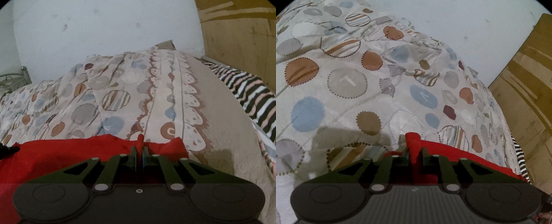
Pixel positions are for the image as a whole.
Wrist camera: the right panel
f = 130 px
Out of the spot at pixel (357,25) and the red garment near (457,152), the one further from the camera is the spot at pixel (357,25).
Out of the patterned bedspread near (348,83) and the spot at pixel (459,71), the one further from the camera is the spot at pixel (459,71).
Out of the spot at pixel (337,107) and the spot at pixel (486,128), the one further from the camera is the spot at pixel (486,128).
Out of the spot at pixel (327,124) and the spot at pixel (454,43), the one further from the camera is the spot at pixel (454,43).
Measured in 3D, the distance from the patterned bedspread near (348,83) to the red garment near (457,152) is eight inches.
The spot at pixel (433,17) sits thirty-six inches from the camera.
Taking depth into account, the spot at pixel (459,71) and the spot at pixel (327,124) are seventeen inches apart.
